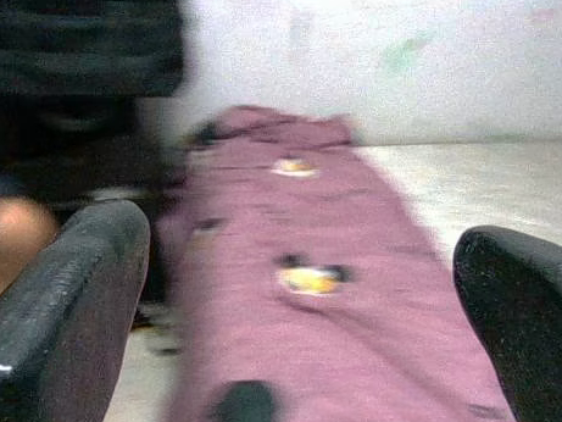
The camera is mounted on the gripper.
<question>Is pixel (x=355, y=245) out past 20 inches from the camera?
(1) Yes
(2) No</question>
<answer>(1)</answer>
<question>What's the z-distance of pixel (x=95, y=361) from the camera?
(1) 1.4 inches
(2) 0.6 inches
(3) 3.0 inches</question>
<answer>(3)</answer>
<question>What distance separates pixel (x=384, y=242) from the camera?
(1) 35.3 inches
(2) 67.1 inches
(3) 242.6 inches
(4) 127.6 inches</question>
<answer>(1)</answer>
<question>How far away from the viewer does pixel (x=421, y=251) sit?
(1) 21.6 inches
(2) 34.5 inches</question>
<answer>(2)</answer>
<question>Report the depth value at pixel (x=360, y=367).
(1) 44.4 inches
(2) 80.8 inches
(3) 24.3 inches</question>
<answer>(3)</answer>
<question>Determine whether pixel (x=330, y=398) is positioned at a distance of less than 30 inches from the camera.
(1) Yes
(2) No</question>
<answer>(1)</answer>
